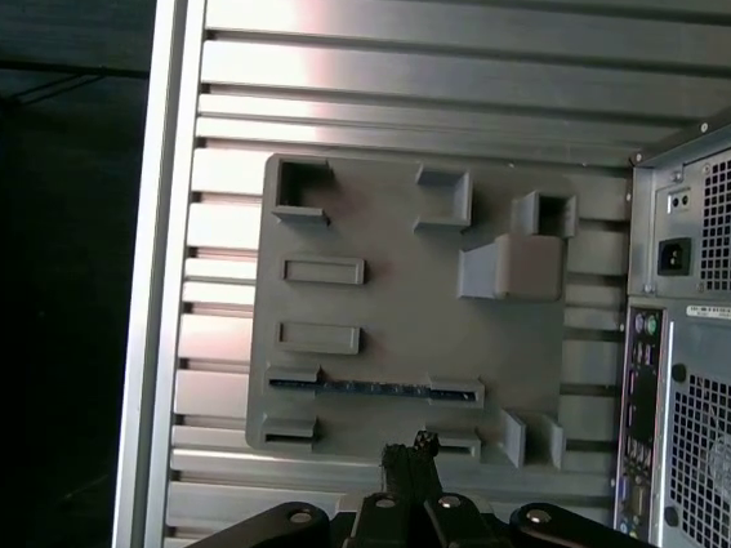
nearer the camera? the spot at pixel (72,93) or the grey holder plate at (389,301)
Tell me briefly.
Should be the grey holder plate at (389,301).
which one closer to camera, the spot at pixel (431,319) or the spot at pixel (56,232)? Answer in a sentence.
I'd say the spot at pixel (431,319).
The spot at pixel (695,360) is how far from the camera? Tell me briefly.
Estimated at 0.276 m.
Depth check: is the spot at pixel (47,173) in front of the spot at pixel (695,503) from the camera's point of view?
No.
